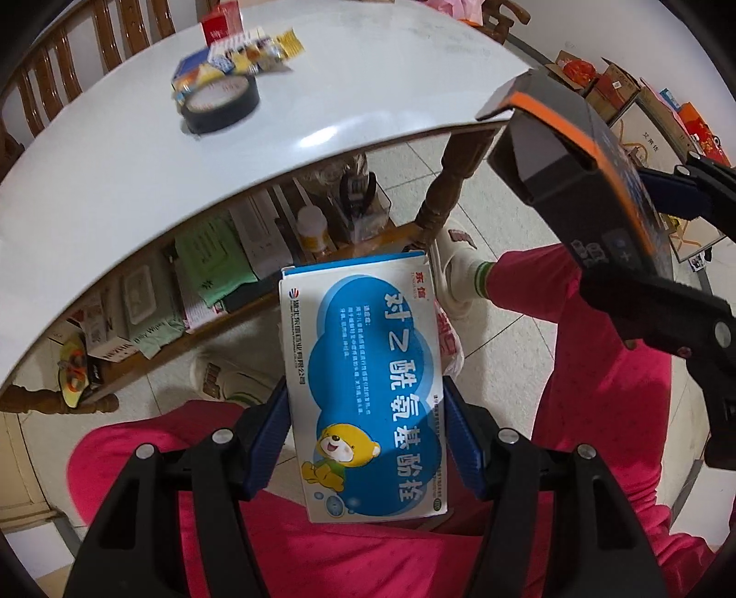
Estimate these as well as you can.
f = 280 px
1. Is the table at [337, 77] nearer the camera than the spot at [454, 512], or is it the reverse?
The table at [337, 77].
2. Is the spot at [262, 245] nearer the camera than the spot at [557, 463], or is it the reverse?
The spot at [557, 463].
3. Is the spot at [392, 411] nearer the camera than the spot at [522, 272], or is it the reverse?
The spot at [392, 411].
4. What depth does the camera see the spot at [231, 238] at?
41.9 centimeters.
